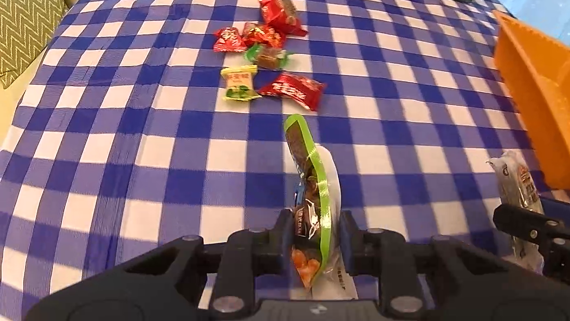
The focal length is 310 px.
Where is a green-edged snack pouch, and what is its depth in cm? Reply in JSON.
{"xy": [313, 246], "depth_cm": 14.2}
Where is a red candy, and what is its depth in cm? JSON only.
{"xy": [304, 90], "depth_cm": 25.1}
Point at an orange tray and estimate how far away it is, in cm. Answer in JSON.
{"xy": [562, 91], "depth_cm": 38.4}
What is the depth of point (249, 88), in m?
0.24
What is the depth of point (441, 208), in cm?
22.2
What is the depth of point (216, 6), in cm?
32.5
